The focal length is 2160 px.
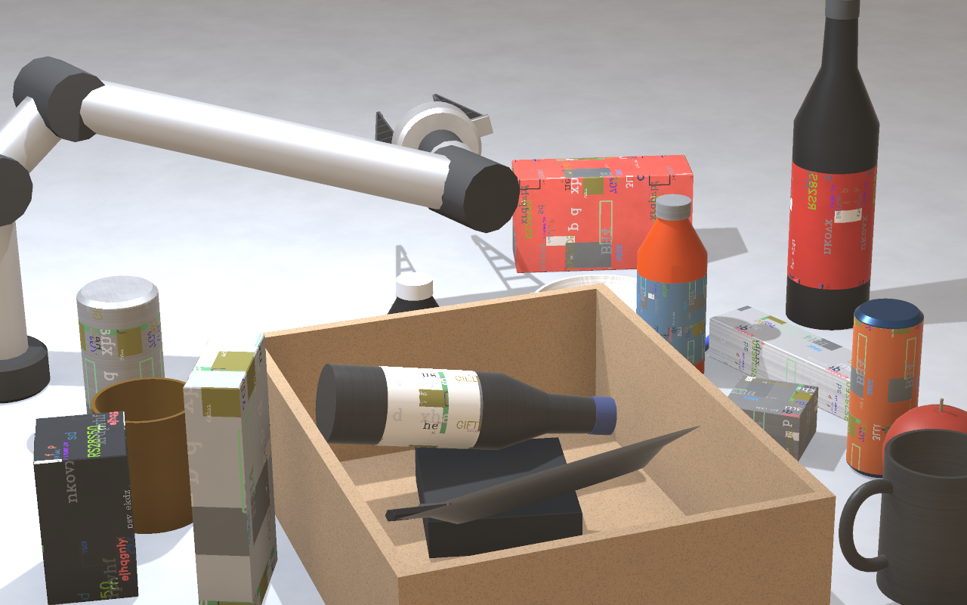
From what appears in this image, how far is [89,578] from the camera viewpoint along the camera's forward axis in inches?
60.24

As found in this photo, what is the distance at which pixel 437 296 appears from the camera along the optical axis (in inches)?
80.96

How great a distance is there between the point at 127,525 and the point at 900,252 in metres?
0.936

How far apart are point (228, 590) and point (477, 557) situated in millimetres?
232

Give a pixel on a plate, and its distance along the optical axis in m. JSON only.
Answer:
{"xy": [551, 482], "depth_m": 1.423}

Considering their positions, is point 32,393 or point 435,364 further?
point 32,393

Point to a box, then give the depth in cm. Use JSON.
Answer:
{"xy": [780, 410], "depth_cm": 171.9}

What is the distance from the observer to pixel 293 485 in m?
1.576

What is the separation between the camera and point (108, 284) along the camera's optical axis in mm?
1768

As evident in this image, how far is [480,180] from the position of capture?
1779 mm

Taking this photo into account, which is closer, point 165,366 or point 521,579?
point 521,579

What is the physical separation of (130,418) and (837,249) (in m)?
0.662

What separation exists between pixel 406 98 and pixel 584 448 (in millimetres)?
990

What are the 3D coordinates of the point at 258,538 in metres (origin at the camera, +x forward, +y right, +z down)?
(1.513, -0.157, 0.165)

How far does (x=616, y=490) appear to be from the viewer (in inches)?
66.07

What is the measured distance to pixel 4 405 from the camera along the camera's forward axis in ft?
6.049

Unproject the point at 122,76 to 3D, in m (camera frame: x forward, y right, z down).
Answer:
(2.752, -0.460, -0.287)

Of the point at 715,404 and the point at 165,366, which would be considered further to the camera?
the point at 165,366

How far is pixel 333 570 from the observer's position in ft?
4.887
